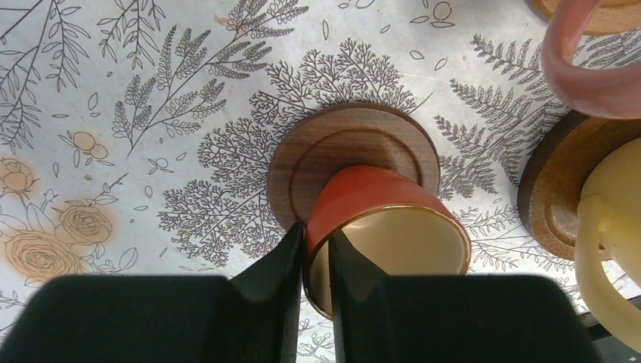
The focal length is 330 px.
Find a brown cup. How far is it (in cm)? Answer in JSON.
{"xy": [379, 204], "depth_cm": 12.0}
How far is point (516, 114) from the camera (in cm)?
16.0
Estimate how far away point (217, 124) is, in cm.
15.5
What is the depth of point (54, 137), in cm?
15.4
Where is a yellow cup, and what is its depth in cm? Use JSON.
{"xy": [612, 219], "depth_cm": 14.8}
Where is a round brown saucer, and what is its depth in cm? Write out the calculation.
Position in the image: (333, 143)
Endpoints: (267, 176), (430, 140)
Apparent size = √((430 − 267)² + (176 − 140)²) = 167 px
Actual size ≈ 8.2 cm
Distance = focal length × actual size ÷ apparent size = 330 × 8.2 ÷ 167 = 16.2 cm
